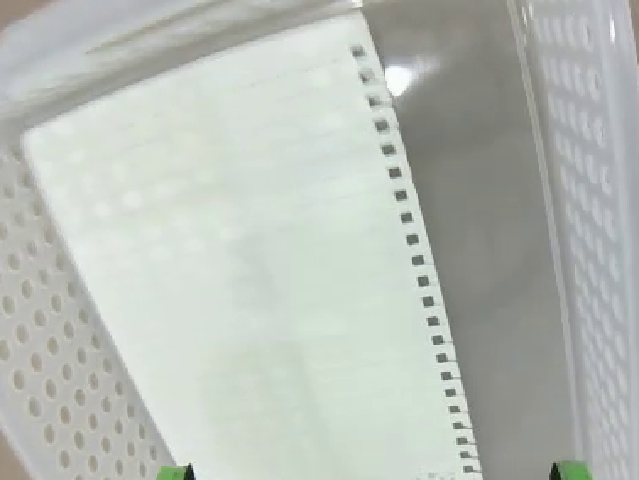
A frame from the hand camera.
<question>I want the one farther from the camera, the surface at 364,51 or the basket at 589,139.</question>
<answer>The surface at 364,51</answer>
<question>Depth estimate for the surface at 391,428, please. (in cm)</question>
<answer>24.8 centimetres</answer>
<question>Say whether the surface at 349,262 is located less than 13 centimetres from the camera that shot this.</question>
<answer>No</answer>
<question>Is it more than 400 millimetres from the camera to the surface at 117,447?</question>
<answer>No</answer>
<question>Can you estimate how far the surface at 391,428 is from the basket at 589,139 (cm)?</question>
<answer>15.1 centimetres</answer>
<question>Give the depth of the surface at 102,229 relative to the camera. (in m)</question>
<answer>0.234 metres</answer>
